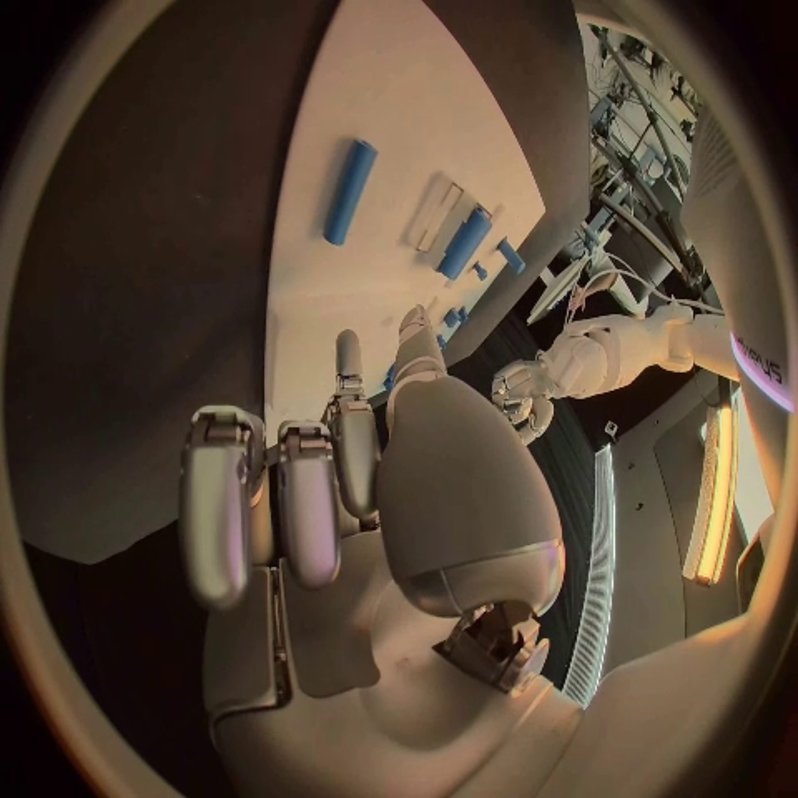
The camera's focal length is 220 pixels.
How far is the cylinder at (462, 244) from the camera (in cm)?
17.9
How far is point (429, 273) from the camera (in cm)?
23.4
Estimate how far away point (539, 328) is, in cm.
224.0
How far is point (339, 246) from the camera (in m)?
0.142
